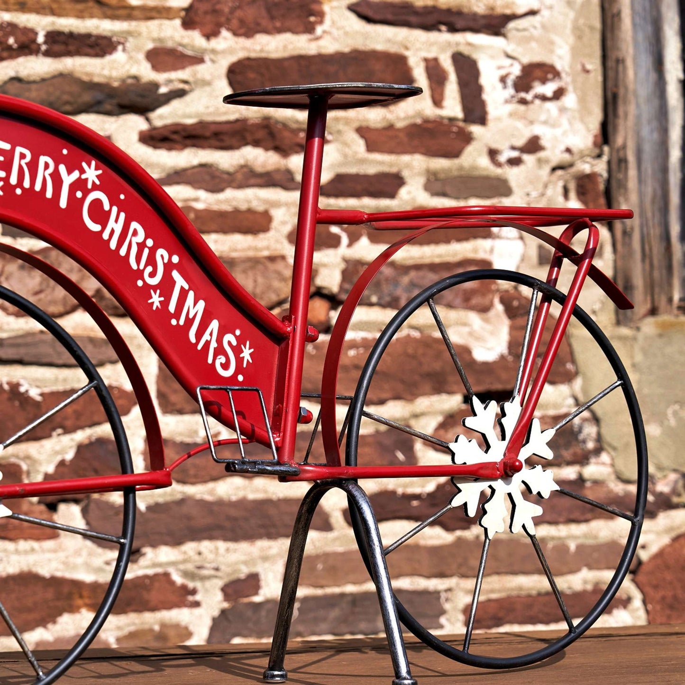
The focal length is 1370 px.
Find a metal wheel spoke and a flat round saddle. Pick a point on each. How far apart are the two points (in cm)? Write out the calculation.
Metal wheel spoke: pixel (68, 529), depth ≈ 87.1 cm
Flat round saddle: pixel (326, 91), depth ≈ 86.4 cm
Offset in the image plane ≈ 32.2 cm
Depth offset = 87.1 − 86.4 = 0.7 cm
Total distance = √(offset in the image plane² + depth offset²) = √(32.2² + 0.7²) = 32.2 cm
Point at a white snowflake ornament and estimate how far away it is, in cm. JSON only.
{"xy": [503, 484], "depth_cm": 91.6}
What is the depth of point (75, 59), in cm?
110.0
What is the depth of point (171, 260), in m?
0.857
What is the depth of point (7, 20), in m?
1.088
